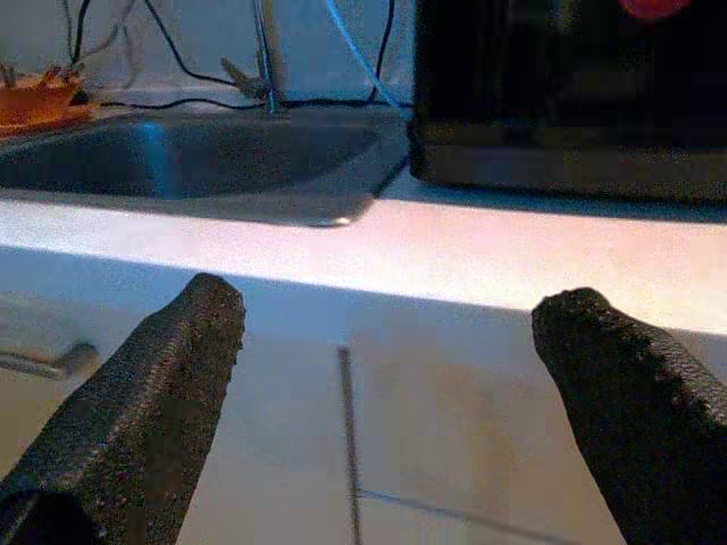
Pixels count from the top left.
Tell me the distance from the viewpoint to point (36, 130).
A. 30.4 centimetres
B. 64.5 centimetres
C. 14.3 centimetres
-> B
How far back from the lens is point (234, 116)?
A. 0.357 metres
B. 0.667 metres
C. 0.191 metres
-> B
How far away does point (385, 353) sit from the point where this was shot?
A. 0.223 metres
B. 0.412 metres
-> A
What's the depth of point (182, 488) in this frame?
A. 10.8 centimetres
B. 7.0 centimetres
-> B
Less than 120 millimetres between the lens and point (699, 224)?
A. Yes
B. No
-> B
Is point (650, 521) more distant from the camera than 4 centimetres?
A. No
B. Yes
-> B
